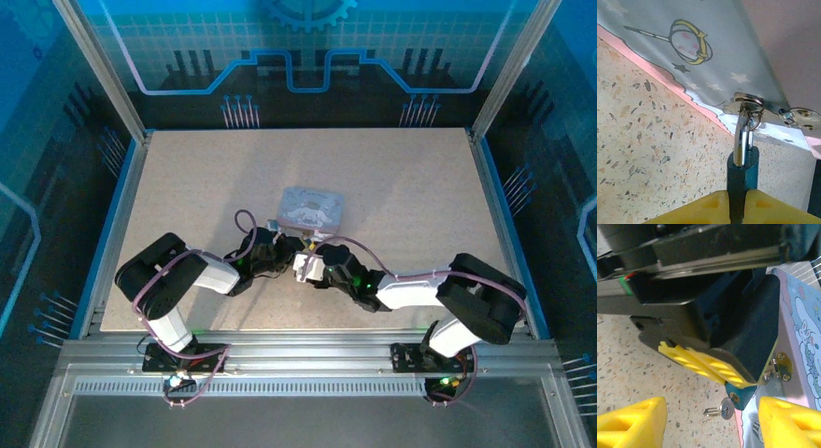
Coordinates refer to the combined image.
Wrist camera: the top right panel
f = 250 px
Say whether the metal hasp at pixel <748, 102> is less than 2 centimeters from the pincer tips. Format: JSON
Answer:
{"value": false}
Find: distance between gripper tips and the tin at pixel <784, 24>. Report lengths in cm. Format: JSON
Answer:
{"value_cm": 7.1}
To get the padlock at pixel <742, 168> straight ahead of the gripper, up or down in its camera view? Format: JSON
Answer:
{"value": "up"}
